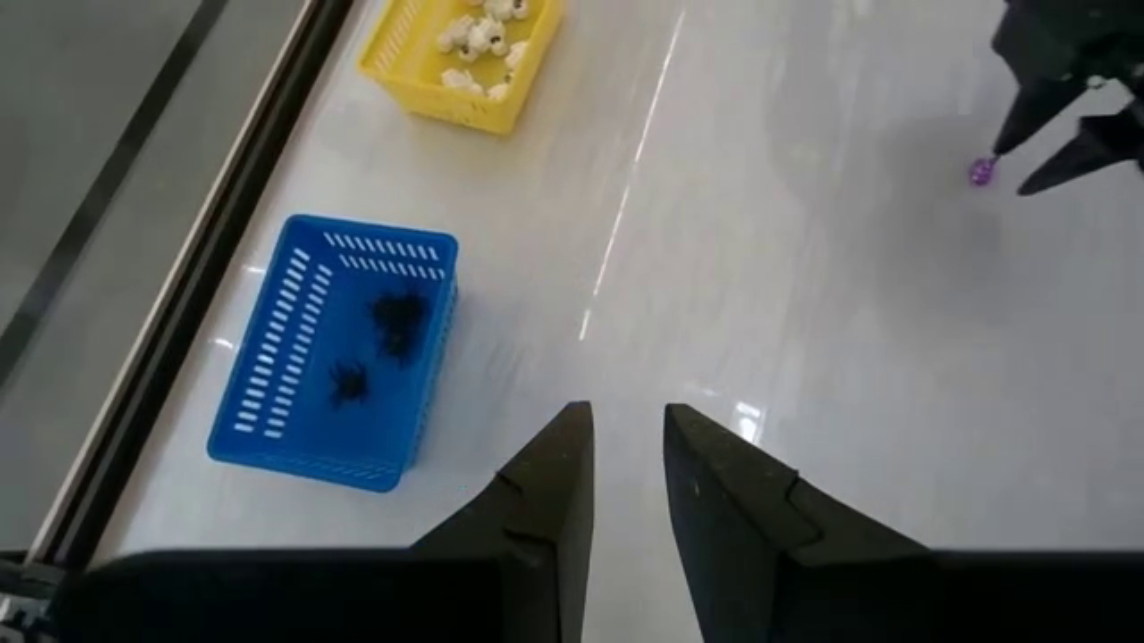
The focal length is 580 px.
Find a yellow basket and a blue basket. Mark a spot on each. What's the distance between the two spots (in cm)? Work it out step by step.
Yellow basket: pixel (403, 61), depth ≈ 42.8 cm
Blue basket: pixel (292, 429), depth ≈ 37.3 cm
Gap in the image plane ≈ 27.0 cm
Depth gap = 42.8 − 37.3 = 5.5 cm
Distance = √(gap in the image plane² + depth gap²) = √(27.0² + 5.5²) = 27.6 cm
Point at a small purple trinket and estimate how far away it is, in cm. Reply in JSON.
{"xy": [984, 167], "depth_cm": 39.8}
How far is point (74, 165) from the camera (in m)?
1.532
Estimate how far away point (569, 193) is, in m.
0.417
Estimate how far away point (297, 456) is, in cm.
34.9
